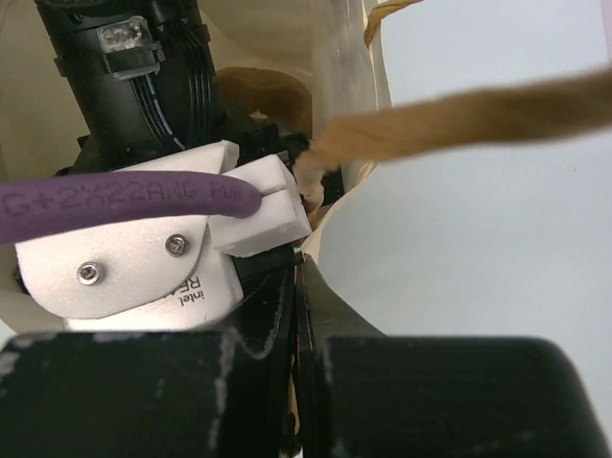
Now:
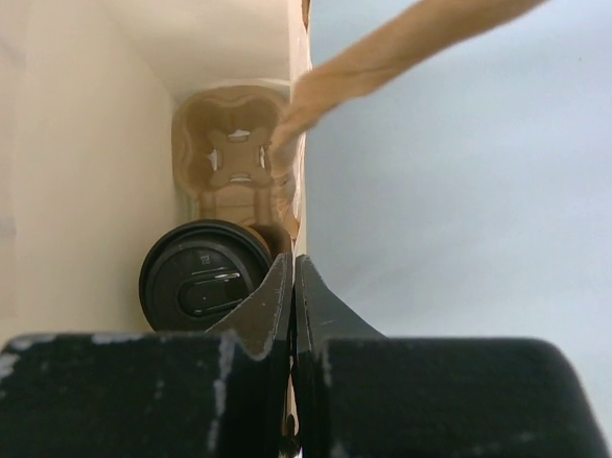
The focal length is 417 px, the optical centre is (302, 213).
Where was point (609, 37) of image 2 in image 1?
[600, 159]
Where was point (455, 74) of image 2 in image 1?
[474, 159]
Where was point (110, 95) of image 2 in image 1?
hidden
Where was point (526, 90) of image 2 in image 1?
[529, 188]
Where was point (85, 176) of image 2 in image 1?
hidden
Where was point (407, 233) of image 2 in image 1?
[406, 298]
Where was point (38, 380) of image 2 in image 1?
on the gripper
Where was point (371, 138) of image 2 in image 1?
[390, 200]
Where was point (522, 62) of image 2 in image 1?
[530, 162]
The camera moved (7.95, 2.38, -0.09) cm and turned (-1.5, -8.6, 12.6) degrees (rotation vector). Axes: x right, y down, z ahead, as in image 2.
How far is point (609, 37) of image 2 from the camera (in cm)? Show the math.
Same point in image 1: (600, 159)
Lens distortion: small
With the camera's turn undone = (600, 159) rotated by (1.5, 8.6, -12.6) degrees = (685, 60)
Disparity in x = 685 - 609 = 76 px
Pixels from centre = 685 - 302 = 383 px
Depth = (focal length · move right - pixels from centre · move ahead) / disparity = (417 · 7.95 - 383 · (-0.09)) / 76 = (3315.15 - (-34.47)) / 76 = 3349.62 / 76 = 44.1 cm
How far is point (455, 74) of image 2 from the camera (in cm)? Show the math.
Same point in image 1: (474, 159)
Lens distortion: small
With the camera's turn undone = (474, 159) rotated by (1.5, 8.6, -12.6) degrees = (534, 97)
Disparity in x = 534 - 455 = 79 px
Pixels from centre = 534 - 302 = 232 px
Depth = (focal length · move right - pixels from centre · move ahead) / disparity = (417 · 7.95 - 232 · (-0.09)) / 79 = (3315.15 - (-20.88)) / 79 = 3336.03 / 79 = 42.2 cm
